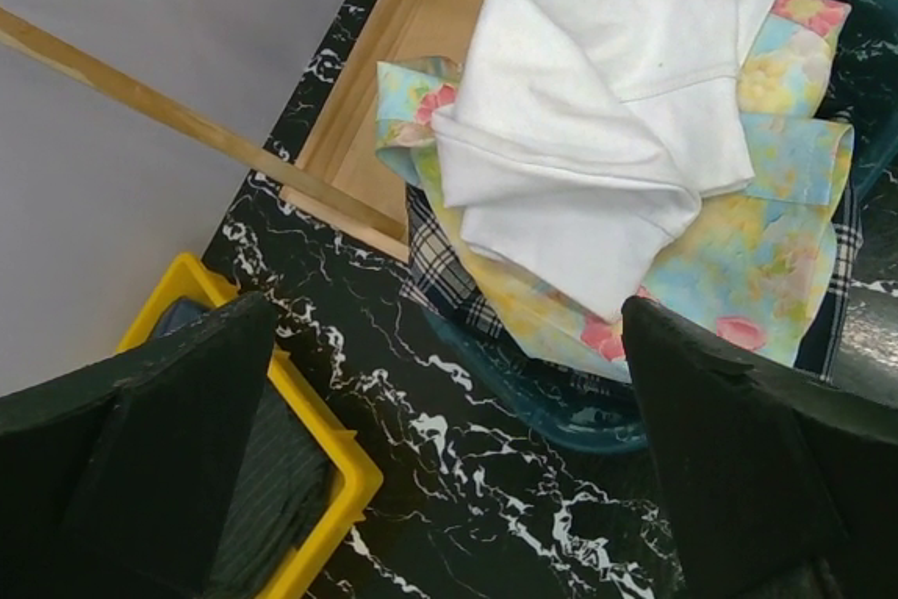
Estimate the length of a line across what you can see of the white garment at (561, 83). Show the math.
Physical size: about 15.3 cm
Edges: (466, 62), (739, 123)
Size in the image = sqrt((739 - 466)^2 + (123 - 62)^2) = 280 px
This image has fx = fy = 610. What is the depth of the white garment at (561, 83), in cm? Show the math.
Distance from the camera = focal length * physical size / size in the image = 610 * 15.3 / 280 = 33.3 cm
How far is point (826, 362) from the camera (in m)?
0.33
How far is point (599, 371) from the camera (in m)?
0.36
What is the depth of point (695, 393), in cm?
11.0
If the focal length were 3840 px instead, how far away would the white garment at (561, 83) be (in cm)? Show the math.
Distance from the camera = focal length * physical size / size in the image = 3840 * 15.3 / 280 = 209.8 cm
